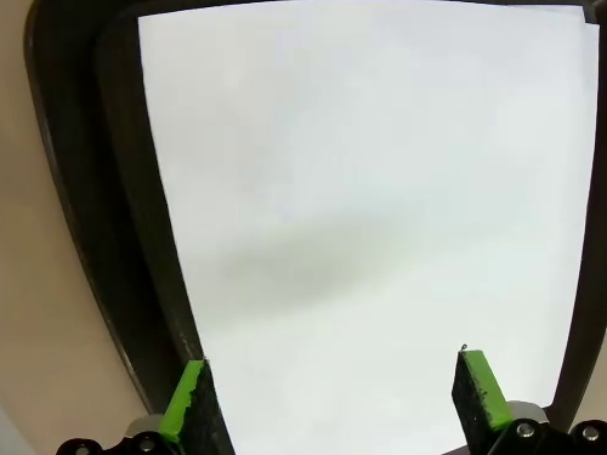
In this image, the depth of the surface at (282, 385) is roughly 22.7 cm.
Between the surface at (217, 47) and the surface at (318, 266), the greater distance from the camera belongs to the surface at (318, 266).
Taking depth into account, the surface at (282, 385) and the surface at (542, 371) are 20.2 cm apart.
